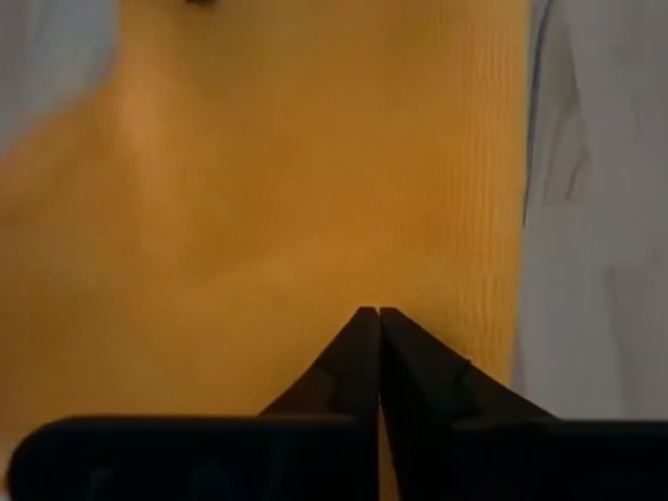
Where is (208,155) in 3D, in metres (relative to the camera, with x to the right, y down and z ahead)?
(-0.062, -0.047, 0.223)

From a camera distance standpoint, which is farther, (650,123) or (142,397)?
(650,123)

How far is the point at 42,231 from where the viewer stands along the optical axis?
22.5 centimetres

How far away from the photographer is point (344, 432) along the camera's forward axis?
0.034 meters

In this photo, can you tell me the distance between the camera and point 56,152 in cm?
23.2

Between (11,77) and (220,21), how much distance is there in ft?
0.381

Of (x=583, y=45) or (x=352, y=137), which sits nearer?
(x=352, y=137)

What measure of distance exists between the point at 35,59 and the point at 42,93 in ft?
0.070

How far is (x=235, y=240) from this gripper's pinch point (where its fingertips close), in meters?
0.120

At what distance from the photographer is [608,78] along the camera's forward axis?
243mm

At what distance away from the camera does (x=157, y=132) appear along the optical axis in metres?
0.230

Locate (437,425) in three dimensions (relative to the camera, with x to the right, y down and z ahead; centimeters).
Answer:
(1.4, 2.4, 6.2)

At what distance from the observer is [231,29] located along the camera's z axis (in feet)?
0.742

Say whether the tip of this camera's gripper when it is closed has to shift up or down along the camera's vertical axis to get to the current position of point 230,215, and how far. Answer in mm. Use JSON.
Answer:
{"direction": "up", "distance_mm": 37}

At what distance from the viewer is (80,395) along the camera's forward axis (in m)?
0.207

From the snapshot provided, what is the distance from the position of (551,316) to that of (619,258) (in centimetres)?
4.8

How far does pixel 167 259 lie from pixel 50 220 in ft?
0.211

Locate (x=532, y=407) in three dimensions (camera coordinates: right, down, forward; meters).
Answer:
(0.027, 0.021, 0.060)

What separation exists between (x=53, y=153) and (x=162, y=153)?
57 millimetres

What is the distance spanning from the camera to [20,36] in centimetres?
24.5

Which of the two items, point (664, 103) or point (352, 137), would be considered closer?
point (352, 137)

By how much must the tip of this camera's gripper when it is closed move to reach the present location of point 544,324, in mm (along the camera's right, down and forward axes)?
(90, 16, 107)

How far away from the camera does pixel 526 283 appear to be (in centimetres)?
22.0

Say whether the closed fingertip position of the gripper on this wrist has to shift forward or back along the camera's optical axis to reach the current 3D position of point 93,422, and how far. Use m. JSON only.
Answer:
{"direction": "back", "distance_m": 0.074}

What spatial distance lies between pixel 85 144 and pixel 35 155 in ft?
0.083
